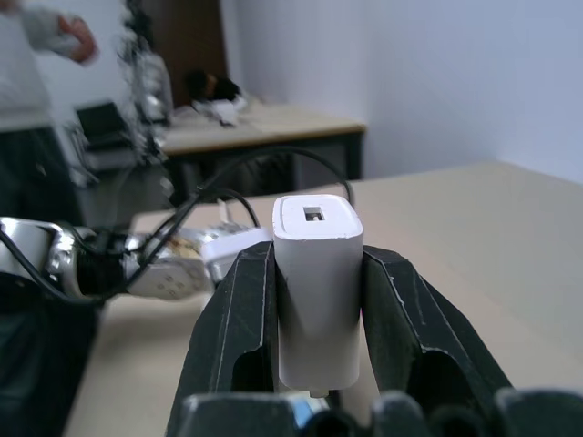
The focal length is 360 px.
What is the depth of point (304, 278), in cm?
8.5
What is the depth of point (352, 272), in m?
0.086
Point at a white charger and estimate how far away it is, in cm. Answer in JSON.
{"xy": [319, 234], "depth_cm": 8.3}
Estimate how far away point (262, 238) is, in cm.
23.8
